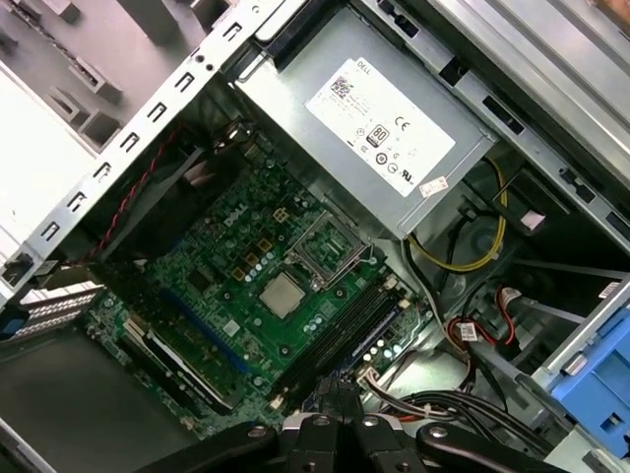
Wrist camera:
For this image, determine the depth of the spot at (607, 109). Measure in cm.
around 37.5 centimetres
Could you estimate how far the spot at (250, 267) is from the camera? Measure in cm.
around 36.8 centimetres
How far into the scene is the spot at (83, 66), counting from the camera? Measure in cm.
around 35.5 centimetres
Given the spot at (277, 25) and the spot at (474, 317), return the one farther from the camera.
the spot at (474, 317)
